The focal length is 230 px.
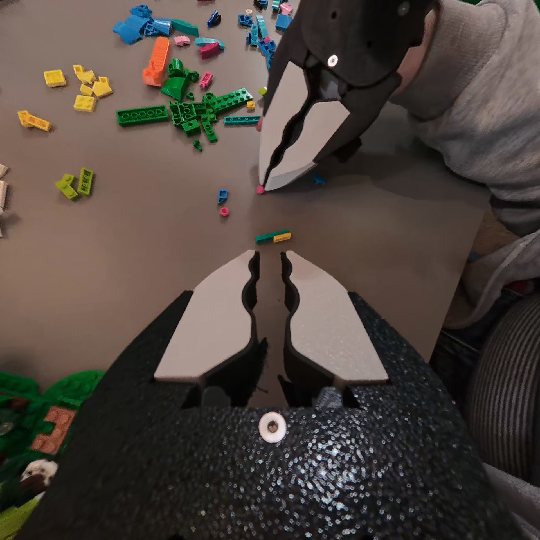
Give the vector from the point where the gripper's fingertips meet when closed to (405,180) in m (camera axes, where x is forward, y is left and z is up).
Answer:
(0.107, -0.149, 0.090)

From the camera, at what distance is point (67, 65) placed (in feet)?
0.79

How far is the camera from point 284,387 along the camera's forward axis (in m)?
0.18

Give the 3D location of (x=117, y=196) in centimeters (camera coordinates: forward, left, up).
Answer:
(20.8, 14.0, 6.7)

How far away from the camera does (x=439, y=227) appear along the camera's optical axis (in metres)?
0.24

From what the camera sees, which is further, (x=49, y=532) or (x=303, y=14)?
(x=303, y=14)

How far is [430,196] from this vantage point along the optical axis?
0.25m

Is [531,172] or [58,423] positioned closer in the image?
[58,423]

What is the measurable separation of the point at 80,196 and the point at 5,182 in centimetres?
6.3

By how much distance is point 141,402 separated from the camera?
0.188 ft

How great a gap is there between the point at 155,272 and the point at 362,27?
226 millimetres

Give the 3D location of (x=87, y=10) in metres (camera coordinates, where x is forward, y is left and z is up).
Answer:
(0.264, 0.212, 0.301)

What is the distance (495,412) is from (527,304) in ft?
0.41

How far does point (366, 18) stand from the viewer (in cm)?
14.1

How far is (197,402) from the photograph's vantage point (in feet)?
0.21

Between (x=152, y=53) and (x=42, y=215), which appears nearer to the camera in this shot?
(x=42, y=215)

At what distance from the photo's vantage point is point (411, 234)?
0.23m

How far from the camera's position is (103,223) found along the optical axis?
0.20 m

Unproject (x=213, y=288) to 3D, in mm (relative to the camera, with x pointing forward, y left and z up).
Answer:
(96, 24, -8)

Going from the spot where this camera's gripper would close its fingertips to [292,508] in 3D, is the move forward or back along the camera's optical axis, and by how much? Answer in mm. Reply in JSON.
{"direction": "back", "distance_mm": 104}

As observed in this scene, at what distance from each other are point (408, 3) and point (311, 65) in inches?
2.38

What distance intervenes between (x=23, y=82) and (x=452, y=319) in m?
0.55

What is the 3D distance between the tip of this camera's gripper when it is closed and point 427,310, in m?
0.17

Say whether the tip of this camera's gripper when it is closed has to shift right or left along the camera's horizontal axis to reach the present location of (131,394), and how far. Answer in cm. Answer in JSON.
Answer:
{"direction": "left", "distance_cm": 3.7}

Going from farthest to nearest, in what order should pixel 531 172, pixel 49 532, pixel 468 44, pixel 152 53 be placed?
1. pixel 152 53
2. pixel 531 172
3. pixel 468 44
4. pixel 49 532

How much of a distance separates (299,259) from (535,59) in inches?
10.29

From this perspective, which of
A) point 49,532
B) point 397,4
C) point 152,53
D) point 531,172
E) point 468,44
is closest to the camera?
point 49,532
